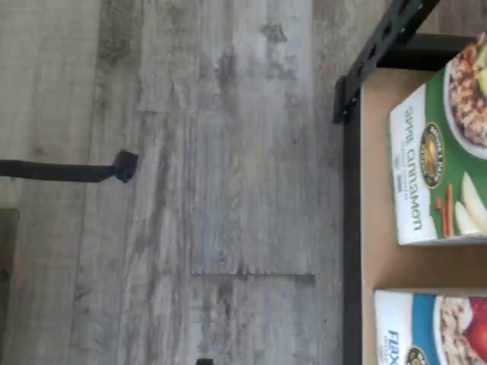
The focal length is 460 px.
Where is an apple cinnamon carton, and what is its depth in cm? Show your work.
Position in the image: (438, 125)
Opposite edges: (438, 72), (438, 242)
Size in pixels = 242 - 72 = 170 px
Actual size ≈ 12.6 cm
Distance = focal length * actual size / size in pixels = 460 * 12.6 / 170 = 34.1 cm
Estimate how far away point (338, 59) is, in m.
0.538
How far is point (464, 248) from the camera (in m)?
0.419
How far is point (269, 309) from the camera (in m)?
0.477
